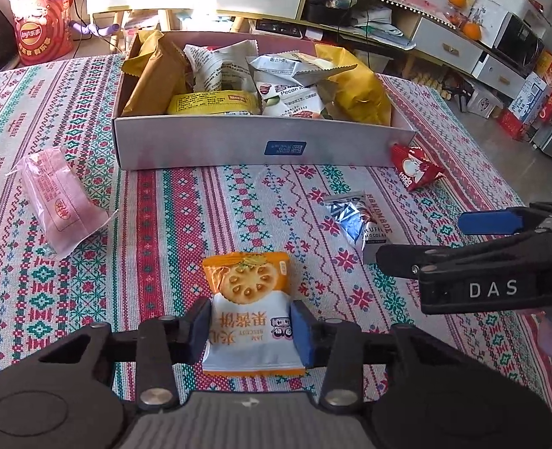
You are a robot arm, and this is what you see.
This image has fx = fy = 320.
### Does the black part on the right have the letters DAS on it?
Yes, the letters DAS are printed on it.

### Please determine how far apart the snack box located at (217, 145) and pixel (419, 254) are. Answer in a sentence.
The distance is about 15.2 centimetres.

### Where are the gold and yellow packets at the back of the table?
They are in the open box on the table.

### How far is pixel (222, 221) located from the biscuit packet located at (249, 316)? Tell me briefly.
Close to 8.3 centimetres.

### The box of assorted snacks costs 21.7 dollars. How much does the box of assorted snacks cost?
The box of assorted snacks costs 21.7 dollars.

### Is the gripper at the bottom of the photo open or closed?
The gripper is open, with its fingers on either side of a packet.

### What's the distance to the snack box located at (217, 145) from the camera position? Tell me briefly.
Roughly 21.9 centimetres.

